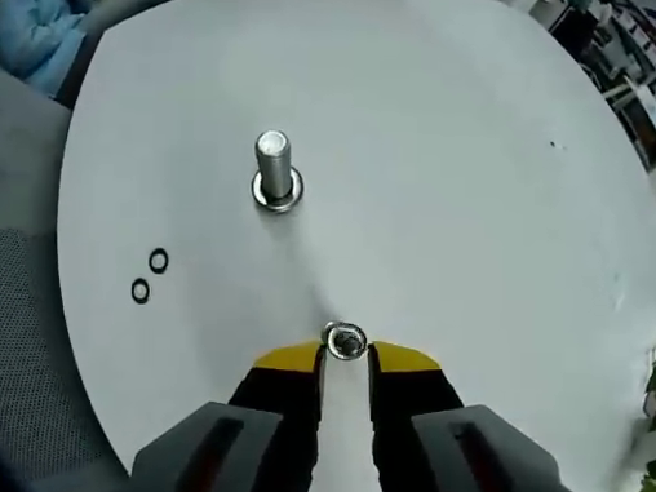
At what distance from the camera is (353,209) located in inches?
7.90

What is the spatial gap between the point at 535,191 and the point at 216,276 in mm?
320

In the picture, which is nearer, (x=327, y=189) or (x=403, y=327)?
(x=403, y=327)

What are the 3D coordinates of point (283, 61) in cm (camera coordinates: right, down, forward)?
(-5.0, -19.3, 23.6)

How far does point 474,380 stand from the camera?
0.176 metres

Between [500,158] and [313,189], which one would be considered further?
[500,158]

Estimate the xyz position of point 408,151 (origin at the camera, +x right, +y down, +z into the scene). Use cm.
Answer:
(7.1, -8.2, 22.1)

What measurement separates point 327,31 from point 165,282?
1.064 ft

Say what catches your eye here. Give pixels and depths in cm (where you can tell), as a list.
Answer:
- washer (346, 340)
- table (486, 173): 22.7 cm
- threaded stud (274, 168): 14.5 cm

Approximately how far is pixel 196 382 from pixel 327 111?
243mm

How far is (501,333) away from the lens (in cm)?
18.8

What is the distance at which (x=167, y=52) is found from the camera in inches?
9.00

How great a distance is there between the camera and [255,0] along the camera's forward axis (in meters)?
0.273

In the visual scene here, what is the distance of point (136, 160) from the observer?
0.624ft

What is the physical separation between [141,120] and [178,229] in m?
0.133

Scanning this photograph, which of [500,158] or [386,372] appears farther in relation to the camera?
[500,158]

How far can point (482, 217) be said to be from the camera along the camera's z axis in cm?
21.3

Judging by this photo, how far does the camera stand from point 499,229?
0.213m
